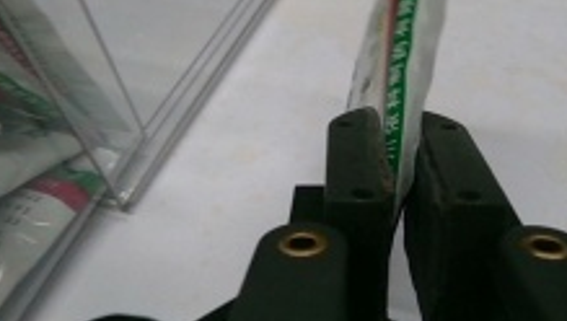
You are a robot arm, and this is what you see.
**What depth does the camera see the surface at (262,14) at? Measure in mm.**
245 mm, roughly.

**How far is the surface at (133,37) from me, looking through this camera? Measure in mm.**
Roughly 243 mm from the viewpoint.

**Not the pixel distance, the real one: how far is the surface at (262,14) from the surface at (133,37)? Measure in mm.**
My estimate is 55 mm.

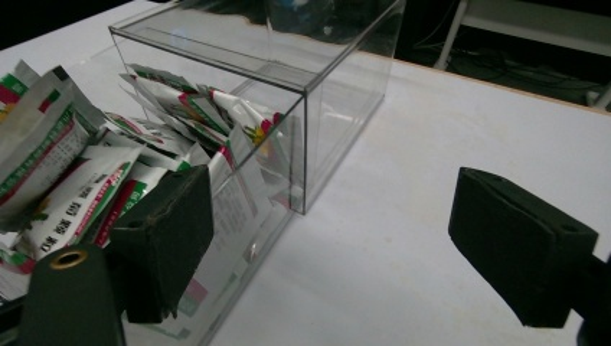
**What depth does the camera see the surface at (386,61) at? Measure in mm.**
297 mm, roughly.

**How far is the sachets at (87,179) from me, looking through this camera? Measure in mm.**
Roughly 162 mm from the viewpoint.

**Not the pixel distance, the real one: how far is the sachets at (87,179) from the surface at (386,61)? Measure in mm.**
My estimate is 258 mm.

